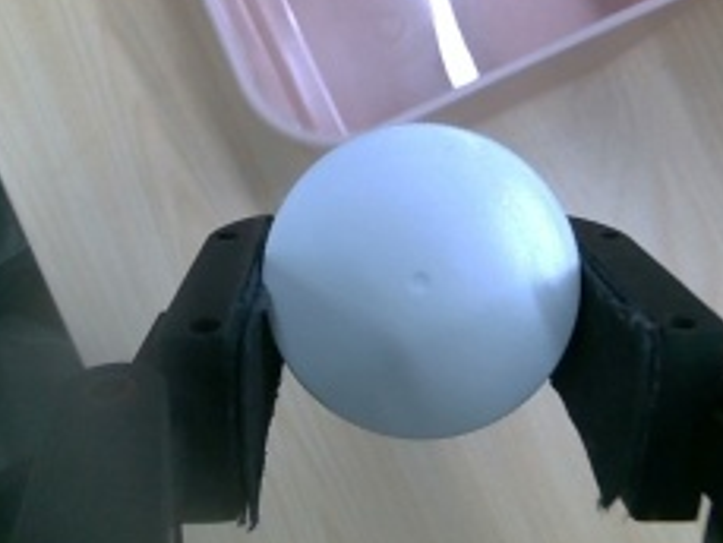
**Question:** How far away does the spot at (525,484) sit from the point where this was shot?
(A) 0.588 metres
(B) 0.299 metres
**Answer:** B

**Question:** How far away does the spot at (48,127) sit from the point where this was shot?
(A) 0.298 metres
(B) 0.062 metres
(C) 0.135 metres
**Answer:** A

**Question:** How far away does the spot at (71,172) sit from the point where this was shot?
(A) 0.030 metres
(B) 0.299 metres
(C) 0.139 metres
(D) 0.064 metres
**Answer:** B

**Question:** How far away does the spot at (314,310) sit from the point where this was shot?
(A) 0.057 metres
(B) 0.037 metres
(C) 0.135 metres
(D) 0.088 metres
**Answer:** D

